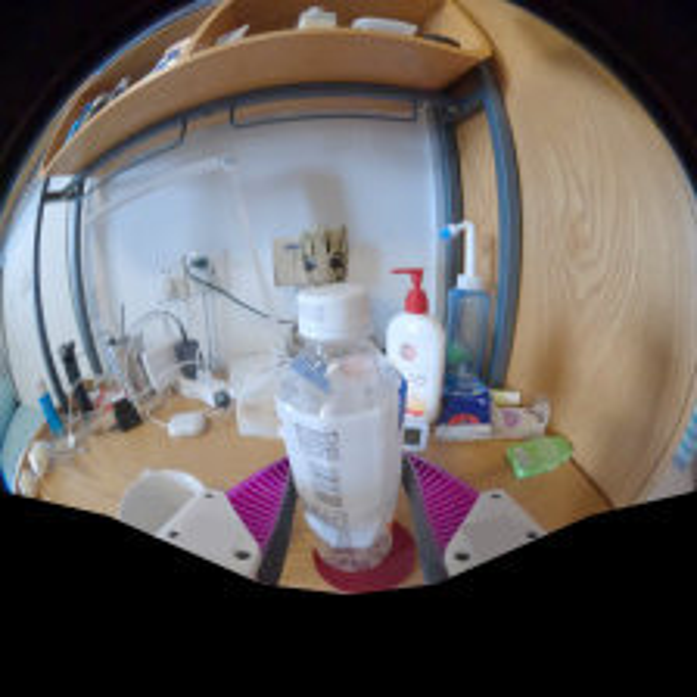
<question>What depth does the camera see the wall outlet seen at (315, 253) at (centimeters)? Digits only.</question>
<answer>28.0</answer>
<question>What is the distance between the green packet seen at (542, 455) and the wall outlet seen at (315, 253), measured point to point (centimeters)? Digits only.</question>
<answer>31.4</answer>
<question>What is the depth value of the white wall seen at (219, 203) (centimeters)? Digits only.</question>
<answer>35.2</answer>
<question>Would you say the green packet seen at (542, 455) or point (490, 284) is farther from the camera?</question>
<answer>point (490, 284)</answer>
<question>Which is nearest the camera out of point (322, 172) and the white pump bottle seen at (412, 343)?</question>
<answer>white pump bottle seen at (412, 343)</answer>
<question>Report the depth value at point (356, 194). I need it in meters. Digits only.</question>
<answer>0.379</answer>
